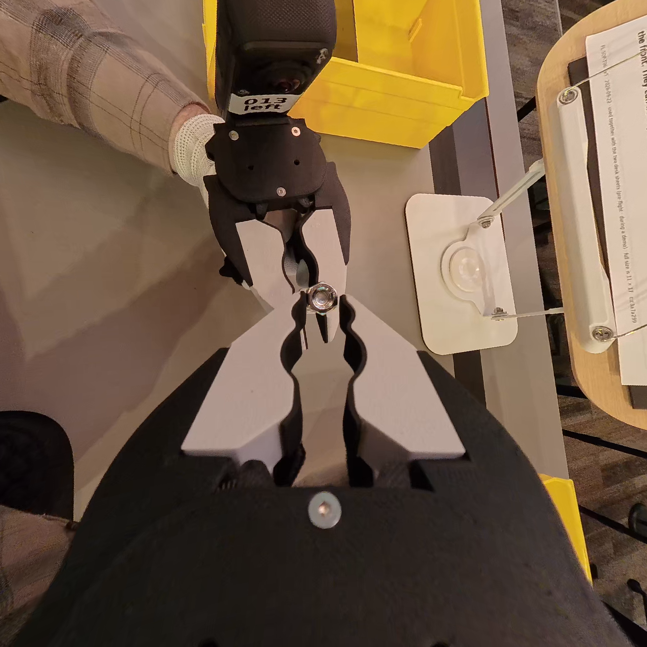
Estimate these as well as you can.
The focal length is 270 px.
Q: Would you say the spot at column 585, row 21 sits under 10cm away from the camera? Write 1 for yes and 0 for no.
A: 0
Q: Please compare the spot at column 616, row 23 and the spot at column 458, row 163 and say which is nearer to the camera.
A: That would be the spot at column 616, row 23.
Q: Which has the larger distance to the camera, the spot at column 530, row 71 or the spot at column 640, row 160?
A: The more distant is the spot at column 530, row 71.
Q: Which is closer to the camera if you compare the spot at column 350, row 160 and the spot at column 189, row 355?
A: That's the spot at column 189, row 355.
Q: How far apart, point to point, are the spot at column 458, row 163 and the spot at column 640, row 160?
A: They're about 24.0cm apart.
Q: How far do you reckon the spot at column 530, row 71 is from the spot at column 189, row 355?
A: roughly 326.3cm
